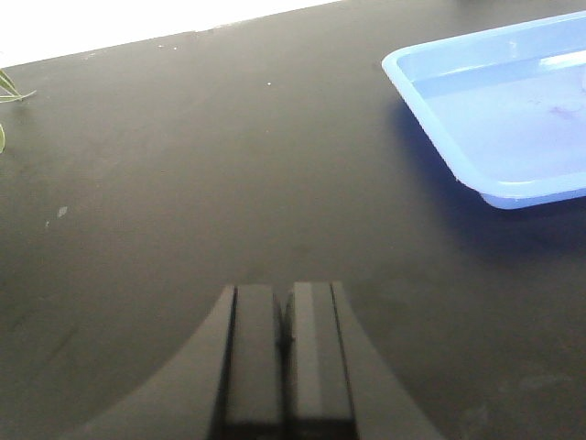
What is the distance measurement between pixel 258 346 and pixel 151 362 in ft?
0.634

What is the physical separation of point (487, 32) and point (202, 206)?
32.7 cm

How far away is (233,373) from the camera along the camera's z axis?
0.269 feet

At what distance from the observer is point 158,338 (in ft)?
0.883

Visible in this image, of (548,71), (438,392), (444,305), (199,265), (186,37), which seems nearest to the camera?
(438,392)

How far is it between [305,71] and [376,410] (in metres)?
0.514

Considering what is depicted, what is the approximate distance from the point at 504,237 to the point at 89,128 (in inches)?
17.89

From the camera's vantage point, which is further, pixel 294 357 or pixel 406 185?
pixel 406 185

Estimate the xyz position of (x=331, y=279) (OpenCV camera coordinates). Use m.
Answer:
(0.029, 0.048, 0.275)

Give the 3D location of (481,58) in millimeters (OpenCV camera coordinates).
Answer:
(197, -143, 458)

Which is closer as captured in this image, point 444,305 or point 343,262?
point 444,305

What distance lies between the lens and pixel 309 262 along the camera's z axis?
0.296 metres

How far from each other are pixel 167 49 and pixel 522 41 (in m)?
0.500

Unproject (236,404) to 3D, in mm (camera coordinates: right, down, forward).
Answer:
(-8, 34, 75)

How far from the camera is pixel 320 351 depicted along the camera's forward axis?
86mm

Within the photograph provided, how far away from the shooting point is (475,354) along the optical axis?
226 mm

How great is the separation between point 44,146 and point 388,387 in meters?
0.534

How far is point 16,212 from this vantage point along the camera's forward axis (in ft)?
1.356

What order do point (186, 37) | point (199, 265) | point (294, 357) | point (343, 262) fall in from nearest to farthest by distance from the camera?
point (294, 357), point (343, 262), point (199, 265), point (186, 37)

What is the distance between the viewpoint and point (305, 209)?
33.9 centimetres

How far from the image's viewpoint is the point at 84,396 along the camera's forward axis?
0.248 m

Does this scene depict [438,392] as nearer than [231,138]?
Yes

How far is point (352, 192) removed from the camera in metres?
0.344
